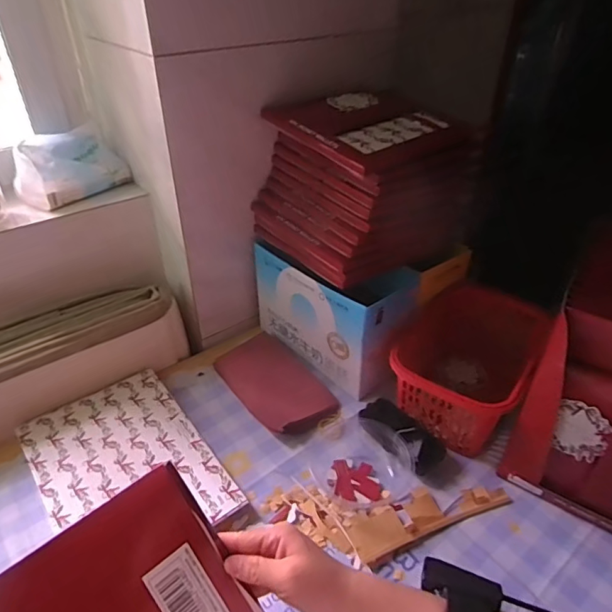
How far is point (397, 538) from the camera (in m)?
0.53
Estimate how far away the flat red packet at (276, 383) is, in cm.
70.3
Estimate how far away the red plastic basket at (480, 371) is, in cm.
65.9
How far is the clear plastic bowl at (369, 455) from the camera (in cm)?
57.9
